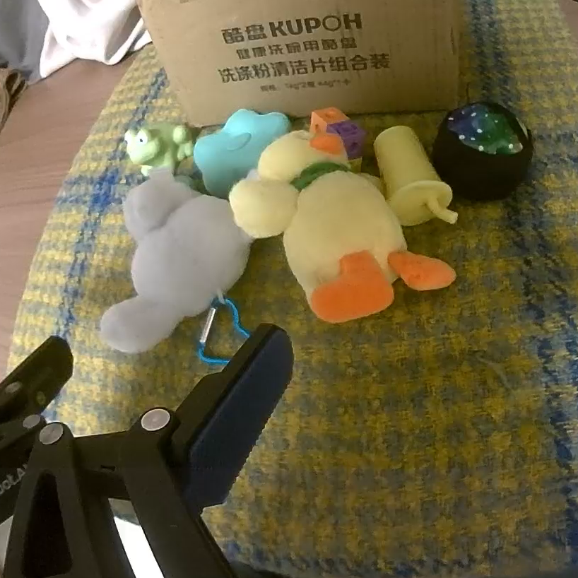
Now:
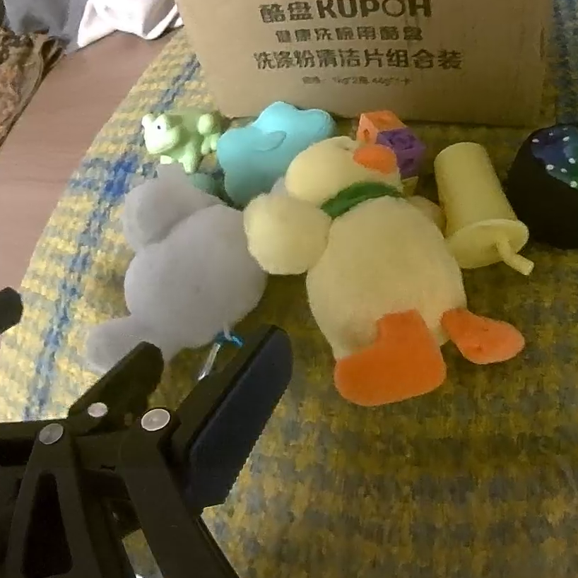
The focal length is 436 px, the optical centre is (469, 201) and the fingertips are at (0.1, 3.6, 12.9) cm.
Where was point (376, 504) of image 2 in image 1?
[354, 420]
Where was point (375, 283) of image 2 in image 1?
[335, 233]
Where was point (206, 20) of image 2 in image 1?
[175, 45]
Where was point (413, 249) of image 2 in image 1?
[362, 206]
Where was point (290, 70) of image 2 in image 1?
[249, 81]
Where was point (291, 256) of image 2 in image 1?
[269, 222]
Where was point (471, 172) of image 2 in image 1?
[403, 149]
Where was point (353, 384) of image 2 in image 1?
[323, 307]
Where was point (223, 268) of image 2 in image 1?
[215, 241]
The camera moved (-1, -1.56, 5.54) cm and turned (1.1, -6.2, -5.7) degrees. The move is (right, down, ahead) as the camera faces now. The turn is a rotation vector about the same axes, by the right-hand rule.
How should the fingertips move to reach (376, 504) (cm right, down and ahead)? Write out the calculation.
Same point in image 1: (354, 420)
Lens distortion: too large to triangulate
Depth by eye ≈ 14.7 cm
Right of the camera ≈ -3.9 cm
Down from the camera ≈ 12.6 cm
Offset = (right, down, depth) - fingertips = (-3.9, 12.6, 14.7) - (0.1, 3.6, 12.9) = (-4.0, 9.0, 1.8) cm
Would the fingertips close on that exact spot? no
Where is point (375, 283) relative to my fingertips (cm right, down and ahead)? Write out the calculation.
Same point in image 1: (335, 233)
Lens distortion: small
Without the rotation = (335, 233) rotated by (-1.1, 6.2, 5.7) degrees = (382, 230)
Shift in y = 230 - 283 = -53 px
Pixels from centre = 230 - 201 = 29 px
Depth = (focal length · move down - pixels from centre · move ahead) / shift = (436 · (-1.56) - 29 · 5.54) / (-53) = (-680.16 - 160.66) / (-53) = -840.82 / (-53) = 15.9 cm
Right of the camera = (x - centre x) · depth / focal length = (375 - 469) · 15.9 / 436 = -3.4 cm
Down from the camera = (y - centre y) · depth / focal length = (283 - 201) · 15.9 / 436 = 3.0 cm
Offset = (right, down, depth) - fingertips = (-3.4, 3.0, 15.9) - (0.1, 3.6, 12.9) = (-3.5, -0.6, 3.0) cm
Would the fingertips close on that exact spot? no
